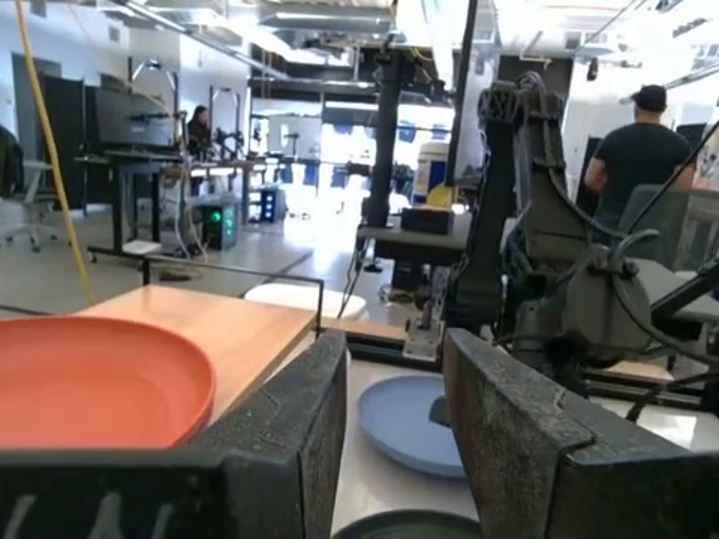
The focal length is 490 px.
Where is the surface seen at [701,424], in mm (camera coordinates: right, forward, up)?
(451, 634, -204)

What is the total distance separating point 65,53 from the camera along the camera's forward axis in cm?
459.4

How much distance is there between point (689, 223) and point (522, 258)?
2.662 meters

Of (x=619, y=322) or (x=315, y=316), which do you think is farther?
(x=315, y=316)

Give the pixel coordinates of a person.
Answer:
(635, 150)

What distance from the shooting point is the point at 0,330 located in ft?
0.919

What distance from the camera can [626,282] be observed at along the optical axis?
14.59 inches

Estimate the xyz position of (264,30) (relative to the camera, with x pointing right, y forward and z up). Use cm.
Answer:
(-94.8, 482.1, 238.0)

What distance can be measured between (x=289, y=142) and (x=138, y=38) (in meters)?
1.806

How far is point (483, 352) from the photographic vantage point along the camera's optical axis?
9.2 centimetres

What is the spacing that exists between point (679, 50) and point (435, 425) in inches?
219.40

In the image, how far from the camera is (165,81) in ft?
15.181

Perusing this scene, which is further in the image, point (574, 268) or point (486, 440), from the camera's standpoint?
point (574, 268)

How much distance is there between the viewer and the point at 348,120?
15.946ft

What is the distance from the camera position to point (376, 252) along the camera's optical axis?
1.103 meters

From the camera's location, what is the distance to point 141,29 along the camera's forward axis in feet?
15.563

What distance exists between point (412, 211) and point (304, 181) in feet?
13.107

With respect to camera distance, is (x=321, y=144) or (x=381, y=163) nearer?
(x=381, y=163)
